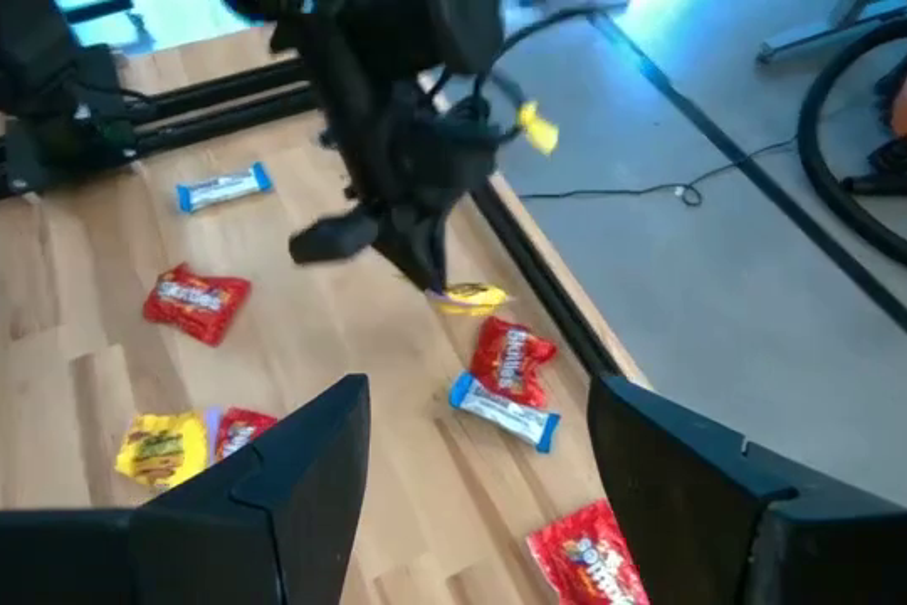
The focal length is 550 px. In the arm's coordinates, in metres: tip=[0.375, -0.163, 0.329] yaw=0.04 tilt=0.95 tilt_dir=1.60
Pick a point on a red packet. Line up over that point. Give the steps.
Red packet: at (192, 301)
Going straight down, the gripper lands at: (443, 589)
Error right in the picture ≈ -0.224 m
Error up in the picture ≈ 0.226 m
Picture right, in the arm's axes = (cos(yaw), sin(yaw)) = (cos(0.04), sin(0.04)) = (0.999, 0.040)
Picture up, in the arm's axes = (-sin(yaw), cos(yaw)) = (-0.040, 0.999)
Move = error right · picture right + error up · picture up = -0.224 · (0.999, 0.040) + 0.226 · (-0.040, 0.999) = (-0.233, 0.217) m
New position = tip + move = (0.375, -0.163) + (-0.233, 0.217) = (0.142, 0.054) m
Length of the move = √((-0.233)² + 0.217²) = 0.318 m
Lined up before the move (within 0.02 m)? 0.318 ≥ 0.02, so no
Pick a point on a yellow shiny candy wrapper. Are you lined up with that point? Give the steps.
Yellow shiny candy wrapper: at (162, 459)
Going straight down, the gripper lands at: (443, 589)
Error right in the picture ≈ -0.217 m
Error up in the picture ≈ 0.086 m
Picture right, in the arm's axes = (cos(yaw), sin(yaw)) = (cos(0.04), sin(0.04)) = (0.999, 0.040)
Picture up, in the arm's axes = (-sin(yaw), cos(yaw)) = (-0.040, 0.999)
Move = error right · picture right + error up · picture up = -0.217 · (0.999, 0.040) + 0.086 · (-0.040, 0.999) = (-0.220, 0.077) m
New position = tip + move = (0.375, -0.163) + (-0.220, 0.077) = (0.155, -0.086) m
Length of the move = √((-0.220)² + 0.077²) = 0.233 m
Lined up (within 0.02 m)? 0.233 ≥ 0.02, so no
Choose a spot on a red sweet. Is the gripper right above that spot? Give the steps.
Red sweet: at (513, 352)
Going straight down, the gripper lands at: (443, 589)
Error right in the picture ≈ 0.061 m
Error up in the picture ≈ 0.182 m
Picture right, in the arm's axes = (cos(yaw), sin(yaw)) = (cos(0.04), sin(0.04)) = (0.999, 0.040)
Picture up, in the arm's axes = (-sin(yaw), cos(yaw)) = (-0.040, 0.999)
Move = error right · picture right + error up · picture up = 0.061 · (0.999, 0.040) + 0.182 · (-0.040, 0.999) = (0.054, 0.184) m
New position = tip + move = (0.375, -0.163) + (0.054, 0.184) = (0.429, 0.021) m
Length of the move = √(0.054² + 0.184²) = 0.192 m
Lined up (within 0.02 m)? 0.192 ≥ 0.02, so no
